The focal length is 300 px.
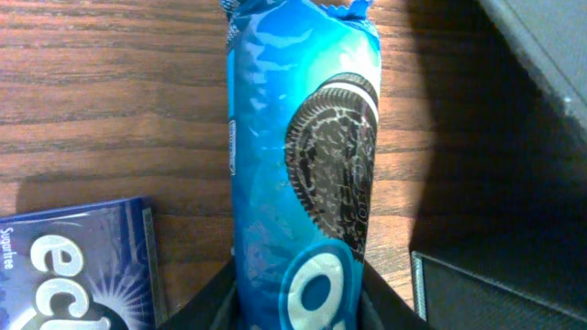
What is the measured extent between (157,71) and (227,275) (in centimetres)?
7.0

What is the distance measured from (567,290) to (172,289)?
0.371 ft

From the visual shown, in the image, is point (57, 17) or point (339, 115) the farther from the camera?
point (57, 17)

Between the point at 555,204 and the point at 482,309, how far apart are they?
0.083 metres

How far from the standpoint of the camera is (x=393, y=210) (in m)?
0.119

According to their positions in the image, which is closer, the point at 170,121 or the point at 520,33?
the point at 520,33

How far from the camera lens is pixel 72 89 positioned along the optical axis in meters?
0.094

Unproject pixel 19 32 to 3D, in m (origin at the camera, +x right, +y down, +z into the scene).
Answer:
(-0.085, -0.041, 0.091)

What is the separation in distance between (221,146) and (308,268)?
57 millimetres

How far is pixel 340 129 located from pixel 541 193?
0.423 ft

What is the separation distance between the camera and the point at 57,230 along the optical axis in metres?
0.072

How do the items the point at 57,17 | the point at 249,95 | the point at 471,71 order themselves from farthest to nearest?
the point at 471,71 → the point at 57,17 → the point at 249,95

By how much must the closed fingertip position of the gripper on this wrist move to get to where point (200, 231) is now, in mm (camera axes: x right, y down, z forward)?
(-32, -11, 6)

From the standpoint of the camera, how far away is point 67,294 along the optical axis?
0.072m

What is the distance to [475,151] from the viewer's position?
0.128m

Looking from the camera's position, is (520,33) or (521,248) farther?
(521,248)

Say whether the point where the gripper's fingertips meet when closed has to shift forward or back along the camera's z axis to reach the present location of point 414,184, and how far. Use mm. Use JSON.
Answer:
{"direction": "forward", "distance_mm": 26}

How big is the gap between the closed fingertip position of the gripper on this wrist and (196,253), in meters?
0.033

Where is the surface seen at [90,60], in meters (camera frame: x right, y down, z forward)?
(-0.066, -0.034, 0.095)

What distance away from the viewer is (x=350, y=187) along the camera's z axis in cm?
6.4

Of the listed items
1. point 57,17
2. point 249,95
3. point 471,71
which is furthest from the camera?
point 471,71

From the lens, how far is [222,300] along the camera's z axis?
0.066 meters

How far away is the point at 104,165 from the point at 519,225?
169mm

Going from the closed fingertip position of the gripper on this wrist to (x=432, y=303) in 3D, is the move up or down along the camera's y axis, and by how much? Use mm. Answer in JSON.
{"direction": "down", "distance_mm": 20}

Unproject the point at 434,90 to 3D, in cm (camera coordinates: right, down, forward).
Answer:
(5.8, -3.2, 12.5)

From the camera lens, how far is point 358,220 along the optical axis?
2.58 inches

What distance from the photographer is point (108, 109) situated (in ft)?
0.315
